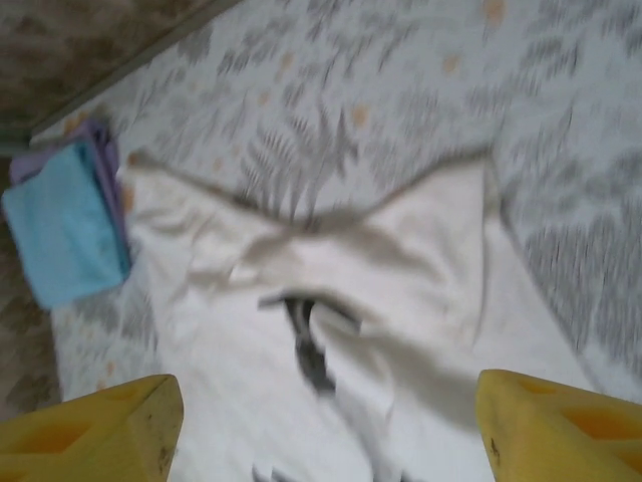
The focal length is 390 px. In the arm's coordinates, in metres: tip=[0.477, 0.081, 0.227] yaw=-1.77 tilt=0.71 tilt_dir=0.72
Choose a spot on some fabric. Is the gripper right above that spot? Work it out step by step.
Fabric: at (346, 384)
Spot straight below the gripper: (498, 282)
Offset right in the picture ≈ -0.124 m
Offset up in the picture ≈ -0.097 m
Picture right, in the arm's axes = (cos(yaw), sin(yaw)) = (cos(-1.77), sin(-1.77)) = (-0.198, -0.980)
Picture up, in the arm's axes = (-sin(yaw), cos(yaw)) = (0.980, -0.198)
Move = offset right · picture right + offset up · picture up = -0.124 · (-0.198, -0.980) + (-0.097) · (0.980, -0.198) = (-0.071, 0.141) m
Goal = tip + move = (0.477, 0.081) + (-0.071, 0.141) = (0.406, 0.222) m
Distance to move = √((-0.071)² + 0.141²) = 0.158 m
Lined up (within 0.02 m)? 0.158 ≥ 0.02, so no
